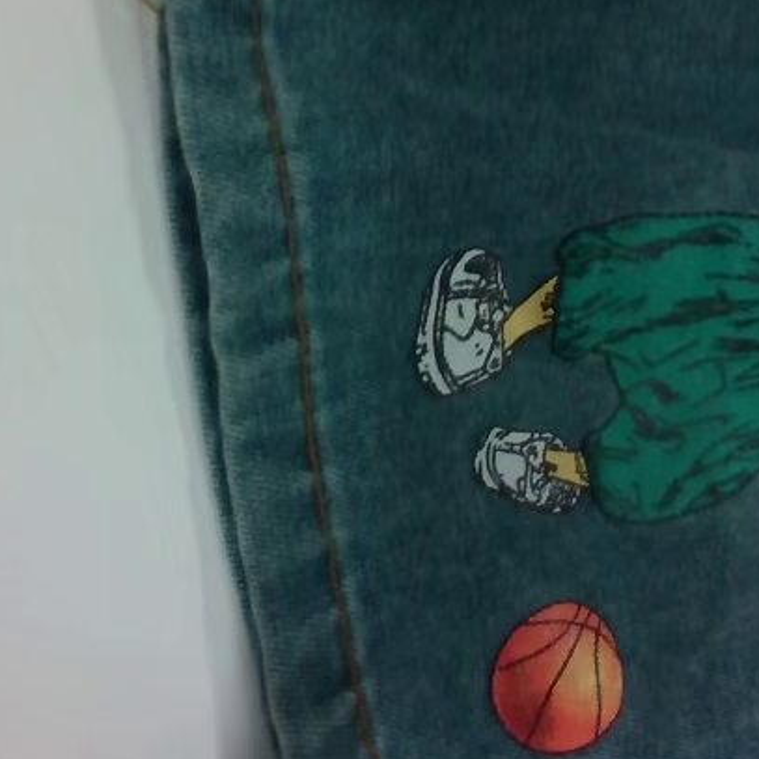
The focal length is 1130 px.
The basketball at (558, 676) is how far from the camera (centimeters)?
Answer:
~20.4 centimeters.
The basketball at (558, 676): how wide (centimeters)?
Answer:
~2.7 centimeters.
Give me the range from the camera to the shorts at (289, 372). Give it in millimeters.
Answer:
~184 millimeters.
